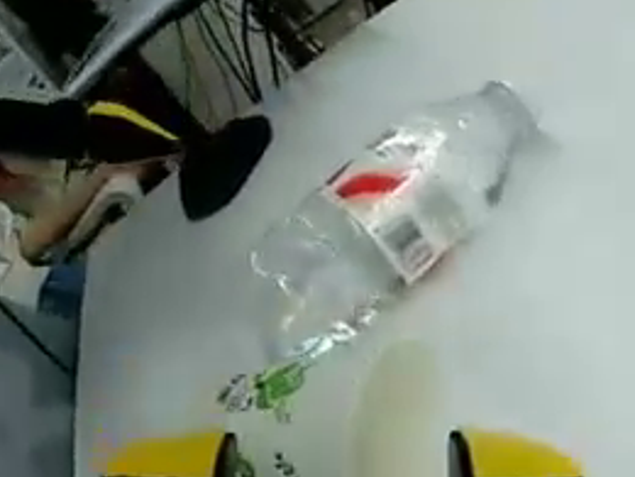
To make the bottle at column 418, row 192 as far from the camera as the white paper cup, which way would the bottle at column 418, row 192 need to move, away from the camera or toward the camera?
toward the camera
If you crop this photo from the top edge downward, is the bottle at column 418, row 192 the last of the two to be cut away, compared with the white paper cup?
no
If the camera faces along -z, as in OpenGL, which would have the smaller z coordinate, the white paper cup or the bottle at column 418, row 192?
the bottle
